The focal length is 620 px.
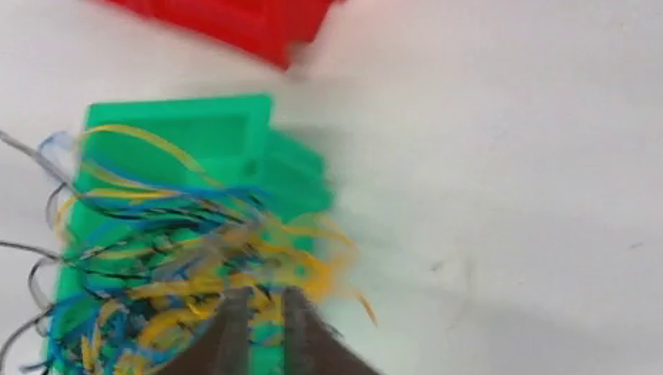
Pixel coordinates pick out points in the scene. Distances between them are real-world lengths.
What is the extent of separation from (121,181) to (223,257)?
8.5cm

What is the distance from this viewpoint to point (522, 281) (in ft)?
0.949

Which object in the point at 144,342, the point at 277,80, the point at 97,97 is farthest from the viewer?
the point at 97,97

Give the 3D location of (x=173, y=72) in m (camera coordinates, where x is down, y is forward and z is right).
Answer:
(-0.079, 0.418, -0.109)

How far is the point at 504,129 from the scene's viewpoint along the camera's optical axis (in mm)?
310

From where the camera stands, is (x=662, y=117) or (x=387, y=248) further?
(x=387, y=248)

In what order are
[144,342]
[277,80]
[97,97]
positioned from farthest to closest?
1. [97,97]
2. [277,80]
3. [144,342]

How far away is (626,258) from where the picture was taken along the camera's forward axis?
0.274 m

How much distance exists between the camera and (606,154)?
0.943ft

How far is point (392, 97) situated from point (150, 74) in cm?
18.5

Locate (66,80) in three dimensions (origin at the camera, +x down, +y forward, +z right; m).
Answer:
(-0.084, 0.467, -0.207)

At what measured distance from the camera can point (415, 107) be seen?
0.333 meters

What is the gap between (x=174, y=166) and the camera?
330mm

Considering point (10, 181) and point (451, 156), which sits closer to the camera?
point (451, 156)

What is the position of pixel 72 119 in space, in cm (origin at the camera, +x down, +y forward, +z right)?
(-5.2, 45.5, -19.8)

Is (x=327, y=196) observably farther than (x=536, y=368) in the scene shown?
Yes

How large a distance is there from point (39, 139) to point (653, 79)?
413 millimetres

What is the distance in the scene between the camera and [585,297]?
277 millimetres

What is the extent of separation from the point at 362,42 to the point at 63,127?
0.247m

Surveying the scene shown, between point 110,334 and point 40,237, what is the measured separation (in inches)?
8.42

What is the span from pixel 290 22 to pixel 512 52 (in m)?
0.116

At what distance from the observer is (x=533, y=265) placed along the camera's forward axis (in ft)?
0.948

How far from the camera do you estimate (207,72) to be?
1.324 ft
